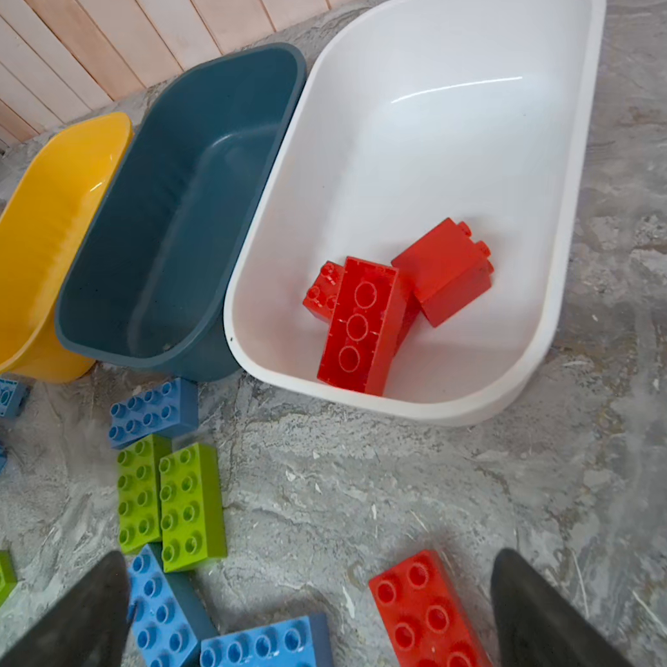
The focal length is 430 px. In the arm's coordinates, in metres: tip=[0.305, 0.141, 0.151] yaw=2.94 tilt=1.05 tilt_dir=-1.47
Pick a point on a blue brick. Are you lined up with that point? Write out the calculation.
Blue brick: at (267, 666)
Going straight down, the gripper lands at: (431, 576)
Offset right in the image ≈ -0.083 m
Offset up in the image ≈ -0.033 m
Image right, in the arm's axes = (cos(yaw), sin(yaw)) = (cos(2.94), sin(2.94)) = (-0.980, 0.200)
Image up, in the arm's axes = (-sin(yaw), cos(yaw)) = (-0.200, -0.980)
Move = offset right × image right + offset up × image up = -0.083 × (-0.980, 0.200) + (-0.033) × (-0.200, -0.980) = (0.088, 0.016) m
Target = tip + move = (0.305, 0.141) + (0.088, 0.016) = (0.393, 0.157) m
Distance to move = √(0.088² + 0.016²) = 0.089 m
Lined up (within 0.02 m)? 0.089 ≥ 0.02, so no
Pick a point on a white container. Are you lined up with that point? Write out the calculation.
White container: at (443, 113)
Going straight down, the gripper lands at: (431, 576)
Offset right in the image ≈ 0.046 m
Offset up in the image ≈ 0.266 m
Image right, in the arm's axes = (cos(yaw), sin(yaw)) = (cos(2.94), sin(2.94)) = (-0.980, 0.200)
Image up, in the arm's axes = (-sin(yaw), cos(yaw)) = (-0.200, -0.980)
Move = offset right × image right + offset up × image up = 0.046 × (-0.980, 0.200) + 0.266 × (-0.200, -0.980) = (-0.098, -0.251) m
Target = tip + move = (0.305, 0.141) + (-0.098, -0.251) = (0.207, -0.110) m
Distance to move = √((-0.098)² + (-0.251)²) = 0.269 m
Lined up (within 0.02 m)? 0.269 ≥ 0.02, so no
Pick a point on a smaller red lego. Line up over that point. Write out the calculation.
Smaller red lego: at (443, 658)
Going straight down, the gripper lands at: (431, 576)
Offset right in the image ≈ 0.000 m
Offset up in the image ≈ -0.028 m
Image right, in the arm's axes = (cos(yaw), sin(yaw)) = (cos(2.94), sin(2.94)) = (-0.980, 0.200)
Image up, in the arm's axes = (-sin(yaw), cos(yaw)) = (-0.200, -0.980)
Move = offset right × image right + offset up × image up = 0.000 × (-0.980, 0.200) + (-0.028) × (-0.200, -0.980) = (0.006, 0.027) m
Target = tip + move = (0.305, 0.141) + (0.006, 0.027) = (0.311, 0.168) m
Distance to move = √(0.006² + 0.027²) = 0.028 m
Lined up before moving (within 0.02 m)? 0.028 ≥ 0.02, so no
